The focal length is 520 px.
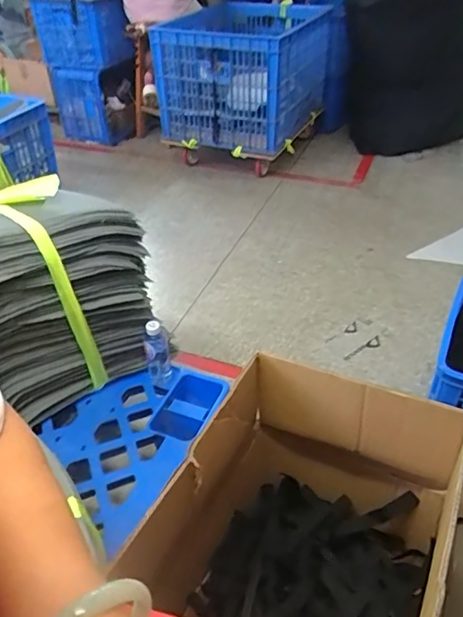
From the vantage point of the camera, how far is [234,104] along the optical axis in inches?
88.02

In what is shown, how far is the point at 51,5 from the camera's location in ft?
7.914

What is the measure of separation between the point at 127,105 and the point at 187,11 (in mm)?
648

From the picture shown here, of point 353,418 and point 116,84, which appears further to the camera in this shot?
point 116,84

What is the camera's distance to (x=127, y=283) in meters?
1.141

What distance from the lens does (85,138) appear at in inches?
105.39

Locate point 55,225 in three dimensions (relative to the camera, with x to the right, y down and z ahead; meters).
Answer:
(-0.352, -0.167, 1.042)

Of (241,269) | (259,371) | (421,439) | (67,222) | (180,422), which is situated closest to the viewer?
(421,439)

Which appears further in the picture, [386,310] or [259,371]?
[386,310]

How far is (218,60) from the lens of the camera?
2.159 m

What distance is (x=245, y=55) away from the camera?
6.748 feet

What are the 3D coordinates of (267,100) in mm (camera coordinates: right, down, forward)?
(146, -846, 2111)

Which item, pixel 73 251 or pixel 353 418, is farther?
pixel 73 251

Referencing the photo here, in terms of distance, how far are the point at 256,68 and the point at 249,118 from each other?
0.233 m

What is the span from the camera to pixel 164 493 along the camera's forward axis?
67.8 cm

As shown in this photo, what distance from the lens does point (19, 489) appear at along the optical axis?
0.301 m

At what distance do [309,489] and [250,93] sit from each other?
1.673 metres

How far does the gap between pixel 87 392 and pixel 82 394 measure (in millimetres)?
14

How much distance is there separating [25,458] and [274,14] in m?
2.546

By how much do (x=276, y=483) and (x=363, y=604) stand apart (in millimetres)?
263

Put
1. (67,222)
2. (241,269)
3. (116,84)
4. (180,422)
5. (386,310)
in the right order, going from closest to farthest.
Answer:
(67,222) → (180,422) → (386,310) → (241,269) → (116,84)

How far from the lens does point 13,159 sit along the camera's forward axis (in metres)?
1.906

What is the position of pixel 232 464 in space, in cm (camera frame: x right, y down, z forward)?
(0.1, 29.3, 97.6)
